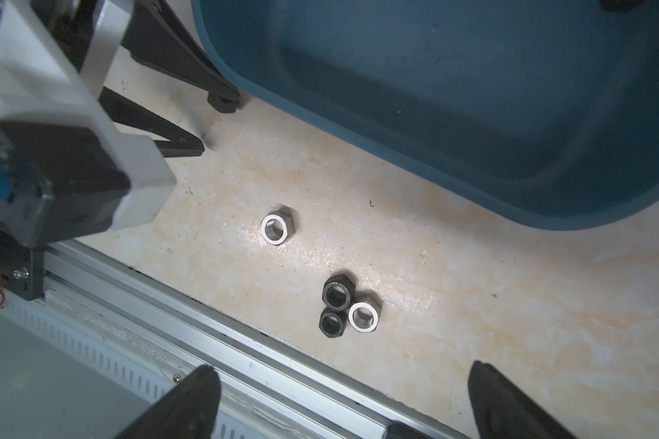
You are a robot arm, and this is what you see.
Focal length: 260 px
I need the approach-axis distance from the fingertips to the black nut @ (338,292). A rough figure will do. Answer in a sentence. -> The axial distance from the jaws to the black nut @ (338,292) is 106 mm.
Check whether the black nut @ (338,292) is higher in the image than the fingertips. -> Yes.
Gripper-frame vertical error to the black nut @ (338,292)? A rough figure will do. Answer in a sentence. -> The gripper's vertical error to the black nut @ (338,292), expressed in its own frame, is 61 mm down.
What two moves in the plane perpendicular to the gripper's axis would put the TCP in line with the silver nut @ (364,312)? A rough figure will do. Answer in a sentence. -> Aligning the claw with the silver nut @ (364,312) in the end effector's frame takes 14 mm right and 73 mm down.
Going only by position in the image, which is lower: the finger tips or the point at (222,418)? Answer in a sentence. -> The point at (222,418) is lower in the image.
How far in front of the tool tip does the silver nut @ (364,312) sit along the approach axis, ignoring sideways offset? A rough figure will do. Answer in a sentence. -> The approach-axis offset between the TCP and the silver nut @ (364,312) is 98 mm.
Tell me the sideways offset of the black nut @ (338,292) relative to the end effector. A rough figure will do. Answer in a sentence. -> The left/right gap between the gripper fingers and the black nut @ (338,292) measures 7 mm left.
